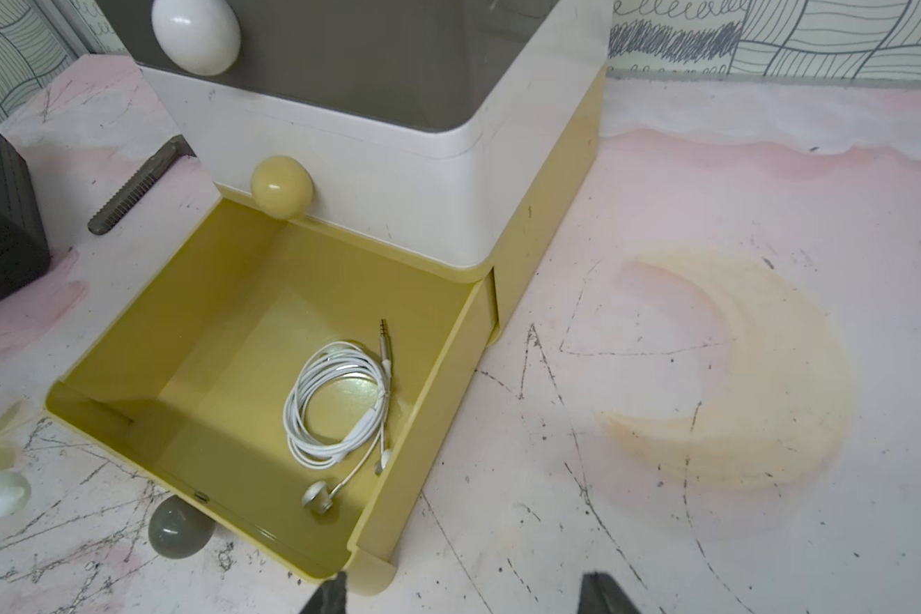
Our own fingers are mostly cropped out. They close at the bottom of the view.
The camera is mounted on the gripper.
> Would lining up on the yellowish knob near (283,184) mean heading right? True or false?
false
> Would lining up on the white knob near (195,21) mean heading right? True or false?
false
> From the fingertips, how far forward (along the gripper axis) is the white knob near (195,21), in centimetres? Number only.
13.0
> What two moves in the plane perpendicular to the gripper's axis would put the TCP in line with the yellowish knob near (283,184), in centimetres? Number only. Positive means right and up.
(-8.6, 4.8)
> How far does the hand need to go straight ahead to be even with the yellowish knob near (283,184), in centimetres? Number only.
16.5
